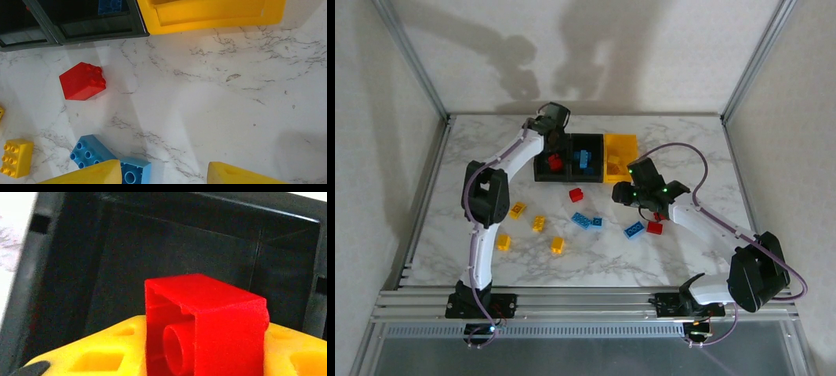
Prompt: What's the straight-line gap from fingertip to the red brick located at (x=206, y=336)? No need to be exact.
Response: 3 cm

